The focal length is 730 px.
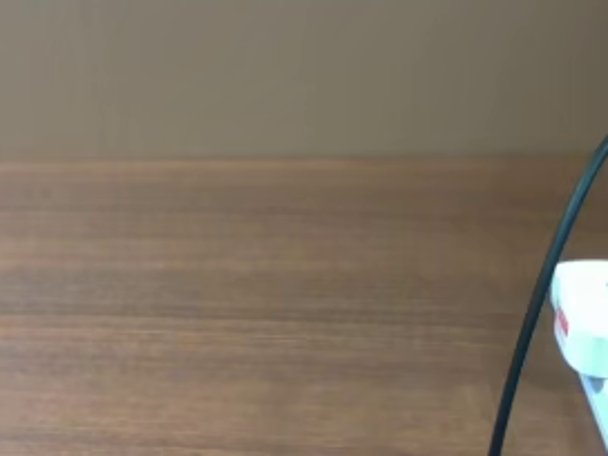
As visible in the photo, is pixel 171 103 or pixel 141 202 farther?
pixel 171 103

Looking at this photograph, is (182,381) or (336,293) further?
(336,293)

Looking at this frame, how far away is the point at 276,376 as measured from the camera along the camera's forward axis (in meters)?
0.389

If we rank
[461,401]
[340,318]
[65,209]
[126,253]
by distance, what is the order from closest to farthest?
[461,401] → [340,318] → [126,253] → [65,209]

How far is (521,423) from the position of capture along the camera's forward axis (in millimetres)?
353

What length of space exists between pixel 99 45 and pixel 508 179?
1.174ft

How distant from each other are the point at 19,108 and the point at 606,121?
0.514m

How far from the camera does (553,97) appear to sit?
607 mm

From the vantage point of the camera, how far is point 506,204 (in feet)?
1.807

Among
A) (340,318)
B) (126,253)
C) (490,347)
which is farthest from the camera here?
(126,253)

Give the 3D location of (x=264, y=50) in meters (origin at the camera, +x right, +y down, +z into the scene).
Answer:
(-0.033, -0.149, 0.598)

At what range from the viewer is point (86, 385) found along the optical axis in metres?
0.390

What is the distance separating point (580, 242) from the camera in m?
0.497

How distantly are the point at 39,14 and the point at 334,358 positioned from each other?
0.394m

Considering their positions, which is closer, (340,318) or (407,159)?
(340,318)

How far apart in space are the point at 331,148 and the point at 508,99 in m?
0.157

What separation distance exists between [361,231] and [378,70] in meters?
0.157

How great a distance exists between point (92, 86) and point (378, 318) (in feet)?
1.131

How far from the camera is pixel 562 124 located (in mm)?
619

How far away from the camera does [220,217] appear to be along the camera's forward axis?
1.803ft

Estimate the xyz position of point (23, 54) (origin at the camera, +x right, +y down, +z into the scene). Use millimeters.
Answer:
(-241, -149, 610)

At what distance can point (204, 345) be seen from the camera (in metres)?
0.416

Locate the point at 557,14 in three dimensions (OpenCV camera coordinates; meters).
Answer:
(0.203, -0.171, 0.570)
